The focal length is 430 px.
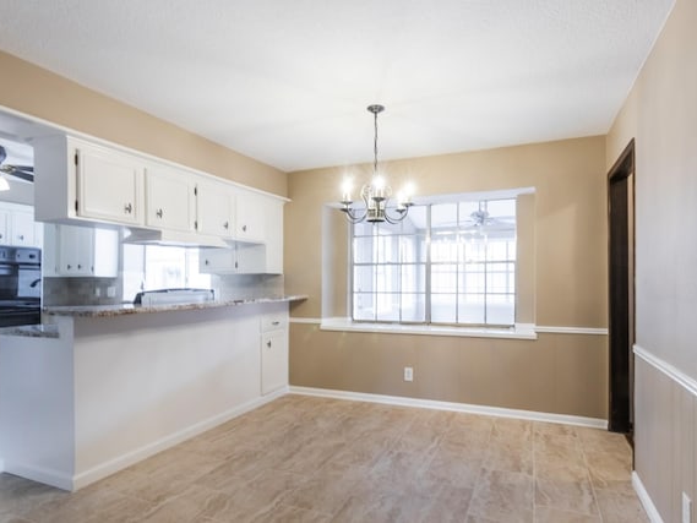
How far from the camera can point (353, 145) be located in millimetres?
4066

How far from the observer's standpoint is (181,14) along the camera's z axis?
2075 millimetres

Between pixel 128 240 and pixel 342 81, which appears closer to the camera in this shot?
pixel 342 81

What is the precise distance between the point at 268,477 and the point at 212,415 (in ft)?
3.94

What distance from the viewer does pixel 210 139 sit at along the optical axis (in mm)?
3918

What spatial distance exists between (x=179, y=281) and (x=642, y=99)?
5102 millimetres

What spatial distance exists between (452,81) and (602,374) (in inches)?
111

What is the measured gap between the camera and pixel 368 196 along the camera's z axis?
10.8 ft

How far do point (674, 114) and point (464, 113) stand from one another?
60.6 inches

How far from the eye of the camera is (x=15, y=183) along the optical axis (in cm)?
542

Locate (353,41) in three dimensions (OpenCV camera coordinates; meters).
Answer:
(0.03, -1.18, 2.28)

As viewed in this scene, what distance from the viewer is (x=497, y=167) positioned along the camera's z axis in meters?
4.11

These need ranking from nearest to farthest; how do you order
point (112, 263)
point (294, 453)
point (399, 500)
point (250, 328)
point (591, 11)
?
point (591, 11) → point (399, 500) → point (294, 453) → point (250, 328) → point (112, 263)

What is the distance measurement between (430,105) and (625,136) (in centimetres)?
138

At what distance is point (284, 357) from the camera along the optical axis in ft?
16.2

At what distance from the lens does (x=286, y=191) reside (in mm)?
5075

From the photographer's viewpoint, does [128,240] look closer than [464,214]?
Yes

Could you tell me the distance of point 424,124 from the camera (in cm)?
351

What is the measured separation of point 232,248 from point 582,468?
372 cm

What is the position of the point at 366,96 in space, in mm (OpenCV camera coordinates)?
(130, -1154, 2971)

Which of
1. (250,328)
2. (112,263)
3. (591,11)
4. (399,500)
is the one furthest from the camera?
(112,263)

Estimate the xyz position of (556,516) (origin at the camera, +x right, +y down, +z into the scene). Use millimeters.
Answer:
(1151, 1407, 2341)
